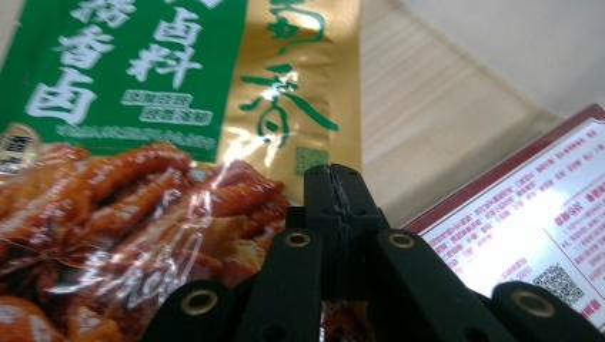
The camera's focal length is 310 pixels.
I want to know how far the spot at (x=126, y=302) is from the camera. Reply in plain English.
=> I'd estimate 0.100 meters.
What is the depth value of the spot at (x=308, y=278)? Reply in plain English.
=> Estimated at 0.058 meters.
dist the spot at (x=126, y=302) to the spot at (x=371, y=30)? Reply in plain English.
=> I get 0.163 meters.
